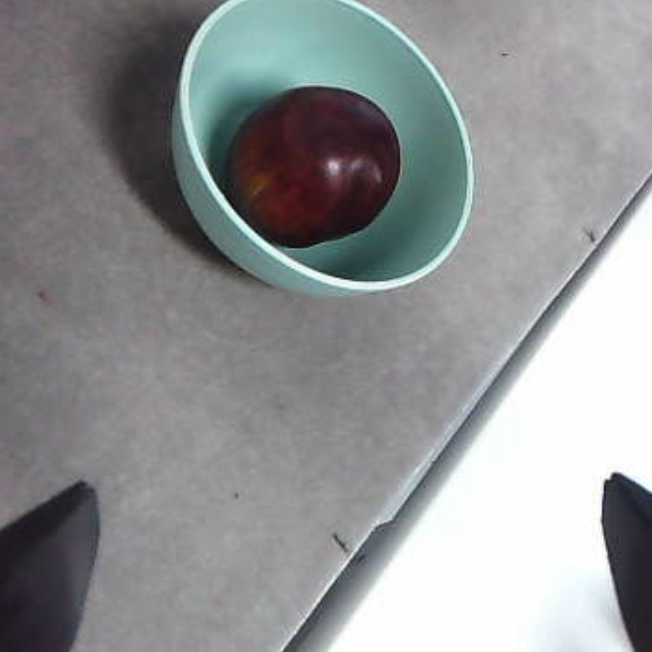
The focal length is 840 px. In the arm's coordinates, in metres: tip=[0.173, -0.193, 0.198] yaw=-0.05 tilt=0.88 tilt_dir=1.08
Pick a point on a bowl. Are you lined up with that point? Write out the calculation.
Bowl: at (275, 39)
Going straight down, the gripper lands at: (101, 597)
Offset right in the image ≈ 0.036 m
Offset up in the image ≈ 0.207 m
Image right, in the arm's axes = (cos(yaw), sin(yaw)) = (cos(-0.05), sin(-0.05)) = (0.999, -0.050)
Image up, in the arm's axes = (-sin(yaw), cos(yaw)) = (0.050, 0.999)
Move = offset right * image right + offset up * image up = 0.036 * (0.999, -0.050) + 0.207 * (0.050, 0.999) = (0.046, 0.205) m
New position = tip + move = (0.173, -0.193) + (0.046, 0.205) = (0.219, 0.012) m
Length of the move = sqrt(0.046^2 + 0.205^2) = 0.210 m
Lined up (within 0.02 m)? 0.210 >= 0.02, so no
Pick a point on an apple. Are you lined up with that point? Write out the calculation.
Apple: at (315, 154)
Going straight down, the gripper lands at: (101, 597)
Offset right in the image ≈ 0.044 m
Offset up in the image ≈ 0.142 m
Image right, in the arm's axes = (cos(yaw), sin(yaw)) = (cos(-0.05), sin(-0.05)) = (0.999, -0.050)
Image up, in the arm's axes = (-sin(yaw), cos(yaw)) = (0.050, 0.999)
Move = offset right * image right + offset up * image up = 0.044 * (0.999, -0.050) + 0.142 * (0.050, 0.999) = (0.051, 0.140) m
New position = tip + move = (0.173, -0.193) + (0.051, 0.140) = (0.224, -0.053) m
Length of the move = sqrt(0.051^2 + 0.140^2) = 0.149 m
Lined up (within 0.02 m)? 0.149 >= 0.02, so no
